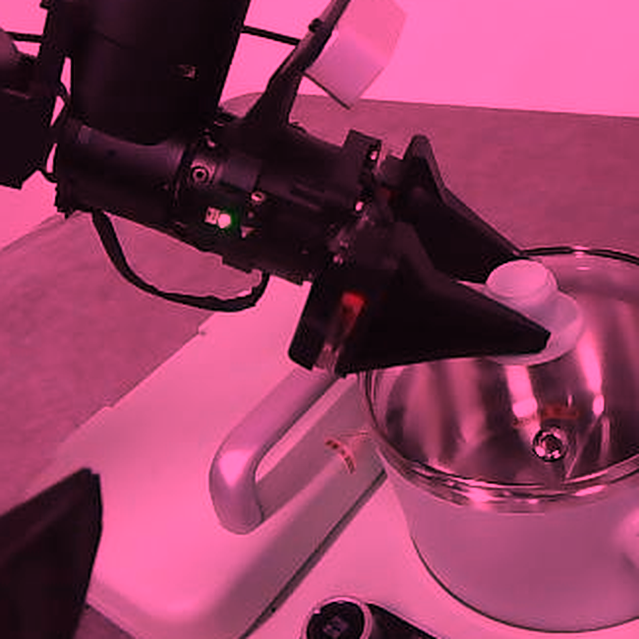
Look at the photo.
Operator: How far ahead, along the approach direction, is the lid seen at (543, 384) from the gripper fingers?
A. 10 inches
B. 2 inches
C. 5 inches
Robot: A.
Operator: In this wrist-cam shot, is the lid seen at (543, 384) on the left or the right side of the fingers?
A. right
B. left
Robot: A.
